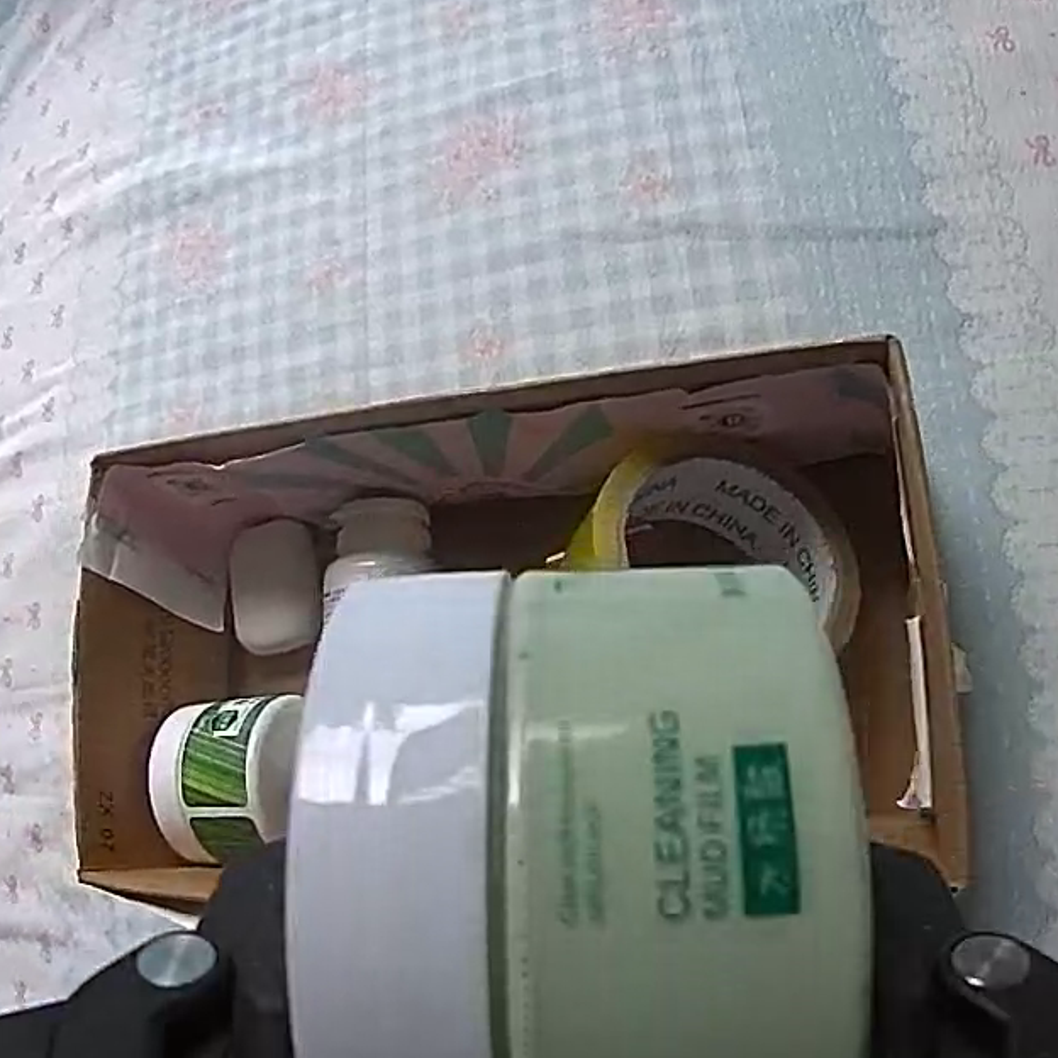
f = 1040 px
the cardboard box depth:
40cm
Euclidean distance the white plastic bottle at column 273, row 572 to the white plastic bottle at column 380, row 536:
7cm
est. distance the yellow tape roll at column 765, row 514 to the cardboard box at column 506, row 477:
10cm
